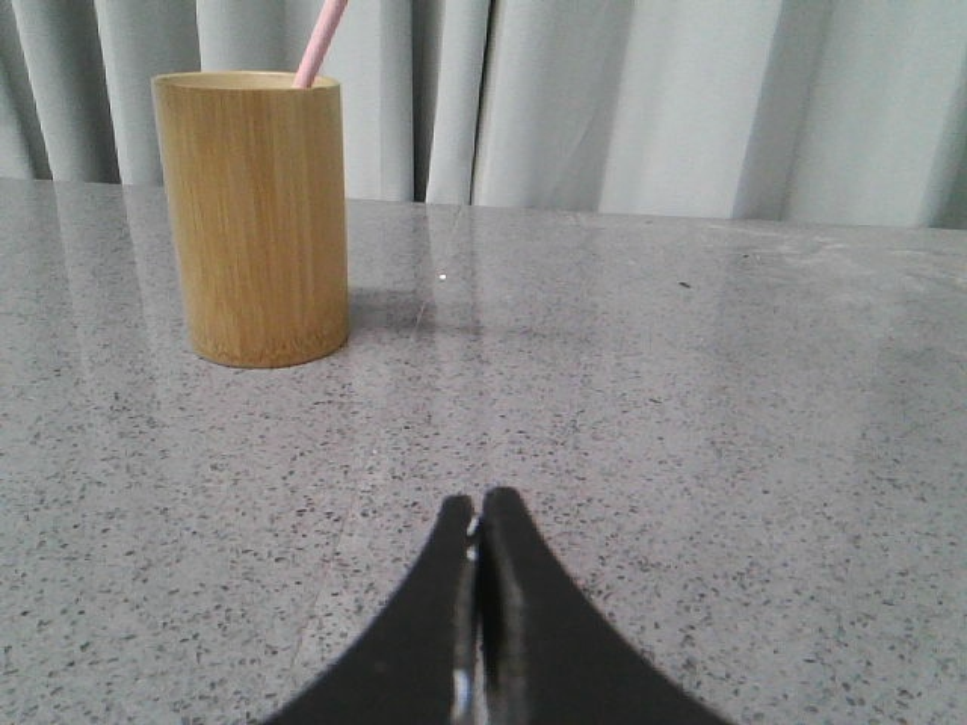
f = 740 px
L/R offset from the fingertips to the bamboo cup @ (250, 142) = left 4.0 inches
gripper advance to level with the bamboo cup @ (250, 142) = 8.8 inches
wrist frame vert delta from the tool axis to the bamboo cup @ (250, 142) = up 1.6 inches
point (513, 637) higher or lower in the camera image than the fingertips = lower
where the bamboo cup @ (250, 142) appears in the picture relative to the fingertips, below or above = above
